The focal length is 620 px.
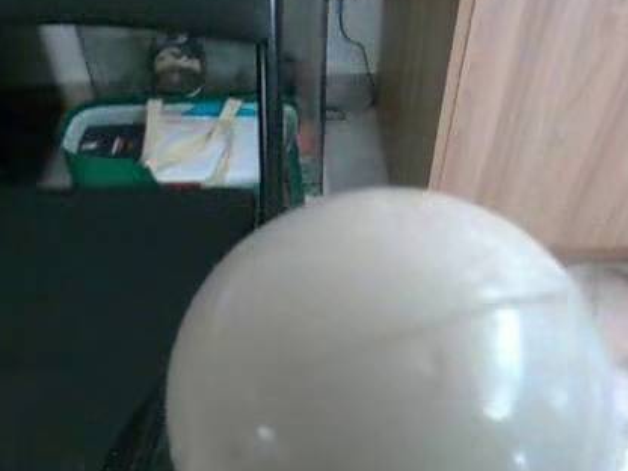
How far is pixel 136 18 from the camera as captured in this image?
483 mm

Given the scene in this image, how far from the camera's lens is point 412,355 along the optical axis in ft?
0.188

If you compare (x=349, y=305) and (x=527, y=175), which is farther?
(x=527, y=175)

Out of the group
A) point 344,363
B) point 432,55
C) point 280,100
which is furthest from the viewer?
point 432,55

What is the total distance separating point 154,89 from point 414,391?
121.6 centimetres

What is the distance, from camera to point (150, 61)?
1182 mm

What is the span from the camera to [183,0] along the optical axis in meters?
0.476

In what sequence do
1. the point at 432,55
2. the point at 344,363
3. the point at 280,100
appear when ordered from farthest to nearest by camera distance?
1. the point at 432,55
2. the point at 280,100
3. the point at 344,363

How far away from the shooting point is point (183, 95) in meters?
1.028

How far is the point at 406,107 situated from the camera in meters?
1.040

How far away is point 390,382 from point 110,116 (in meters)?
1.036

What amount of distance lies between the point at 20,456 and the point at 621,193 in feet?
2.864

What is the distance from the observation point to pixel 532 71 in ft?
2.574

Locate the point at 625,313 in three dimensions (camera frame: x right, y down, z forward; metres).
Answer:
(0.517, 0.131, 1.028)

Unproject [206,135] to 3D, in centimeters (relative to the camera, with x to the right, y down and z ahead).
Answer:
(-17.1, -15.6, 96.9)

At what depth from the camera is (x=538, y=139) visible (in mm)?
858

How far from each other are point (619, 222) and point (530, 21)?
399 mm

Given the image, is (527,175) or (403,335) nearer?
(403,335)

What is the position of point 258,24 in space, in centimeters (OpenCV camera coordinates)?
(-4.3, -16.0, 47.8)

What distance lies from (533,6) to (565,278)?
741 mm

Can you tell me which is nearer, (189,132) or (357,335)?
(357,335)

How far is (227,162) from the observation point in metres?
0.924

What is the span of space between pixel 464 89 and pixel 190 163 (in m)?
0.399
